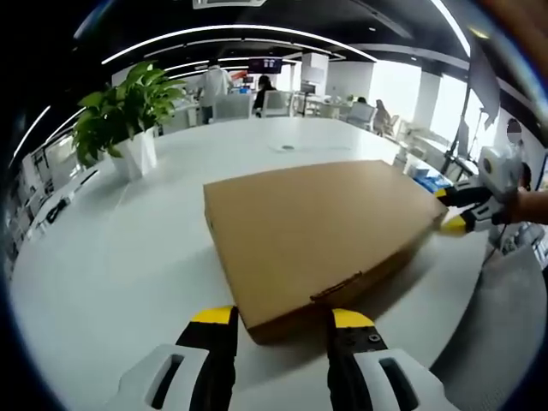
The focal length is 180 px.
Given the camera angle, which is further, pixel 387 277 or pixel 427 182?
pixel 427 182

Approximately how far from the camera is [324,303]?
0.109 metres

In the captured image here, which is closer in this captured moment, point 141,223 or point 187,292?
point 187,292

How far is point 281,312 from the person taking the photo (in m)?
0.091

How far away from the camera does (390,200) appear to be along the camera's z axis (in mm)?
178

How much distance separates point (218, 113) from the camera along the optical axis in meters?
1.667

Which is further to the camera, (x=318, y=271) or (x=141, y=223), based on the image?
(x=141, y=223)

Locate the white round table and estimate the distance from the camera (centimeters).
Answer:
[129,257], 20.4 centimeters

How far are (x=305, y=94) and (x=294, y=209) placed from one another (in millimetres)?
3715

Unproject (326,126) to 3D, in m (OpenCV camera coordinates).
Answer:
(0.235, -0.539, 0.864)

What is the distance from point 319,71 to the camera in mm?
2576

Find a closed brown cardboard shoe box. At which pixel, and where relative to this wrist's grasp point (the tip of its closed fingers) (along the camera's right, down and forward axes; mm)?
(316,235), offset (27, -43, 9)

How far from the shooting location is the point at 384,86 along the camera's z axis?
3.237 meters

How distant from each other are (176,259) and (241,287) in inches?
6.53

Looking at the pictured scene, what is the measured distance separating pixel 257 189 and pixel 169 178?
1.119ft

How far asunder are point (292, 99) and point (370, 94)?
3.358 m

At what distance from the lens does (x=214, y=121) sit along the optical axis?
171.3 centimetres

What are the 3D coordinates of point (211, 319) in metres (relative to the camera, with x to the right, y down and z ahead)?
(-0.040, 0.052, 0.084)

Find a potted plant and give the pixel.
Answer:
(123,111)

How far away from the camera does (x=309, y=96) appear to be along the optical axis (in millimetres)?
2948
